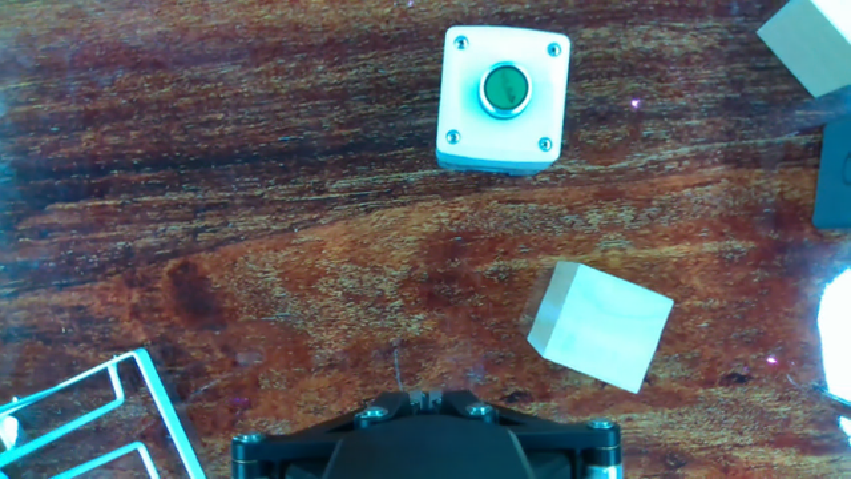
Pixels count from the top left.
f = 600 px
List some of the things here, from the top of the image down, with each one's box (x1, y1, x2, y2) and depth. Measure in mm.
- white cube block: [758, 0, 851, 97], 368 mm
- white cube block: [436, 27, 570, 174], 327 mm
- white cube block: [528, 262, 674, 393], 351 mm
- white wire rack: [0, 349, 206, 479], 415 mm

